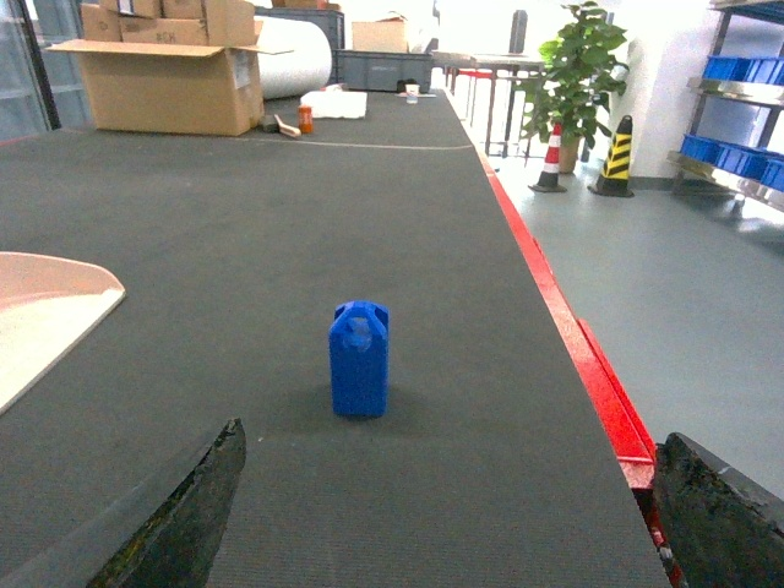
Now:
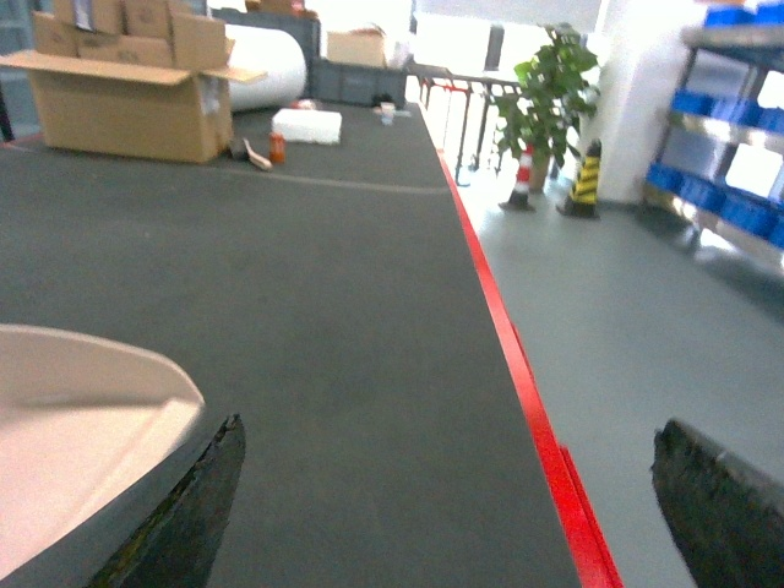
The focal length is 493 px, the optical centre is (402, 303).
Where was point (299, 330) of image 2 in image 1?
[328, 243]
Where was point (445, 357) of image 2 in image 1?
[466, 259]
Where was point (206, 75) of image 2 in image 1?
[237, 49]
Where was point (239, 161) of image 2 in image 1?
[270, 133]
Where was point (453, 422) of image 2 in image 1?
[473, 301]
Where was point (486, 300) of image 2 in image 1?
[508, 222]
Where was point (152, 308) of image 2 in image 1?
[194, 231]
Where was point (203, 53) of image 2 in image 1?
[234, 30]
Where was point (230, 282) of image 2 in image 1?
[264, 213]
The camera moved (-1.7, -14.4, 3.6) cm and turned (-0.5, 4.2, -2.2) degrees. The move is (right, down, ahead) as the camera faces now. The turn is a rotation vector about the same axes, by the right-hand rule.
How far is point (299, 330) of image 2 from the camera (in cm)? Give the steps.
Match in image 1: (328, 243)
Lens distortion: small
With the camera's turn undone = (328, 243) rotated by (0.5, -4.2, 2.2) degrees = (293, 234)
Shift in y = 234 - 330 = -96 px
Pixels from centre = 234 - 303 = -69 px
Depth = (focal length × move down - pixels from centre × move ahead) / shift = (493 × (-14.4) - (-69) × 3.6) / (-96) = (-7099.2 - (-248.4)) / (-96) = -6850.8 / (-96) = 71.4 cm
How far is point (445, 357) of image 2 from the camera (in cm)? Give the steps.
Match in image 1: (466, 259)
Lens distortion: small
With the camera's turn undone = (466, 259) rotated by (0.5, -4.2, 2.2) degrees = (431, 257)
Shift in y = 257 - 357 = -100 px
Pixels from centre = 257 - 303 = -46 px
Depth = (focal length × move down - pixels from centre × move ahead) / shift = (493 × (-14.4) - (-46) × 3.6) / (-100) = (-7099.2 - (-165.6)) / (-100) = -6933.6 / (-100) = 69.3 cm
